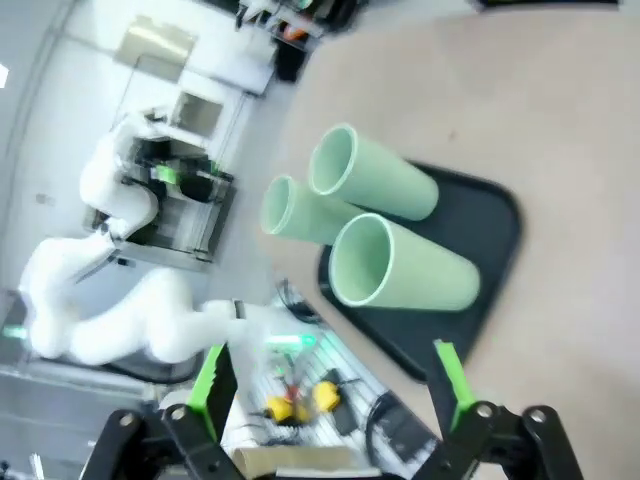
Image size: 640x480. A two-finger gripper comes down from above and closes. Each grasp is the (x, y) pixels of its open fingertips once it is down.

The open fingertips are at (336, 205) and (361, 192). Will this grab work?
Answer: No

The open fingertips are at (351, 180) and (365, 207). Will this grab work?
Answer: Yes

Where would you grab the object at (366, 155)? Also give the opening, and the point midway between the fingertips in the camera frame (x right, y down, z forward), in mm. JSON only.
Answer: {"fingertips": [[345, 209], [383, 141]], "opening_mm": 90, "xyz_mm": [47, -86, 402]}

